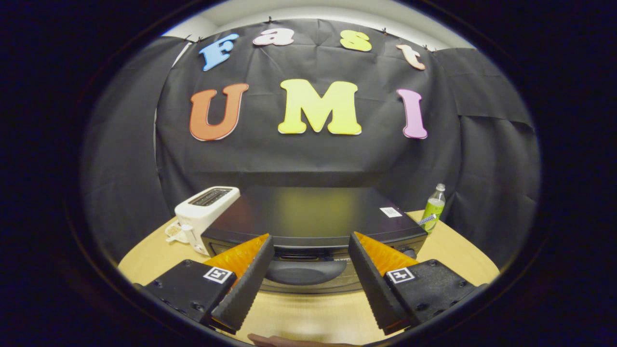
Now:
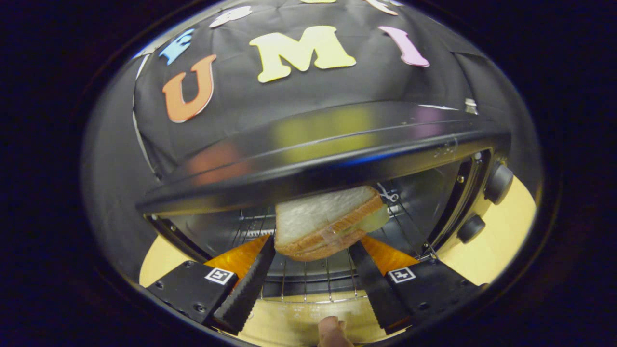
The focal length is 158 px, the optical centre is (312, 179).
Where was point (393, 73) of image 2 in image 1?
[389, 147]
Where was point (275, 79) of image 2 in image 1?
[291, 133]
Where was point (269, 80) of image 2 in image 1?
[286, 132]
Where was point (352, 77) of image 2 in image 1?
[353, 145]
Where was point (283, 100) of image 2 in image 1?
[292, 155]
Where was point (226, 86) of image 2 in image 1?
[250, 123]
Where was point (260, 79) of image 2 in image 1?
[279, 129]
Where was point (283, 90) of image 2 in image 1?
[295, 145]
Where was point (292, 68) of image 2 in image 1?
[308, 126]
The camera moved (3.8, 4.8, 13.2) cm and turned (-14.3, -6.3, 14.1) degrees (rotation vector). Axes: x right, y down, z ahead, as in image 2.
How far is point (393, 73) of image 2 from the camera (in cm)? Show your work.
In image 1: (389, 147)
Lens distortion: too large to triangulate
Depth by eye ≈ 39.3 cm
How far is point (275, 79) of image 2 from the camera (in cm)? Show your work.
In image 1: (291, 133)
Lens distortion: too large to triangulate
Depth by eye ≈ 41.2 cm
